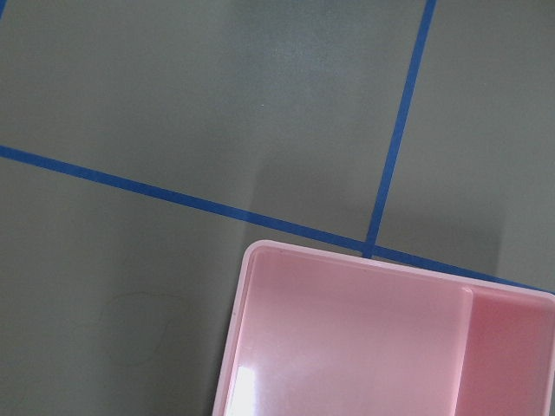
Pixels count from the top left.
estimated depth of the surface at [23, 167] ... 37.1 centimetres
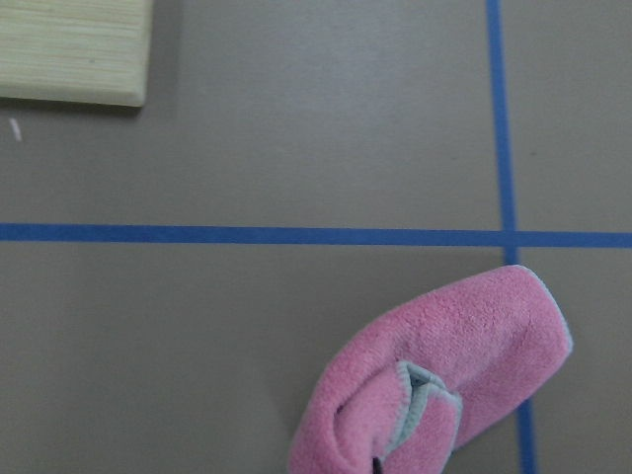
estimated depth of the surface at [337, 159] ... 28.4 centimetres
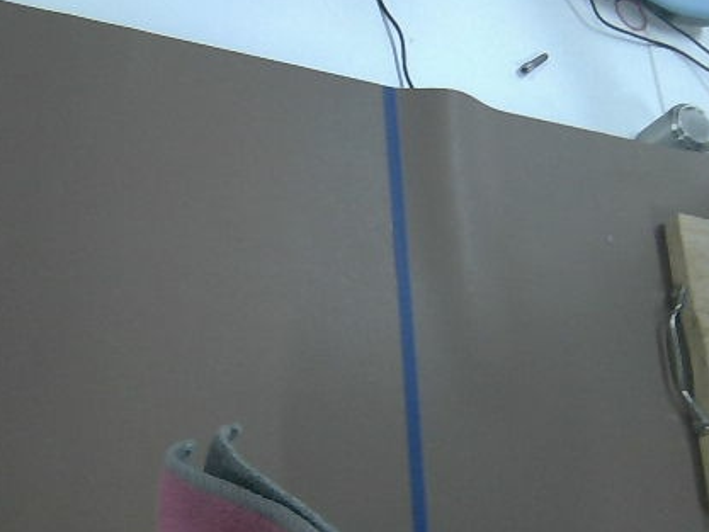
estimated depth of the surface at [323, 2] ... 75.8 centimetres
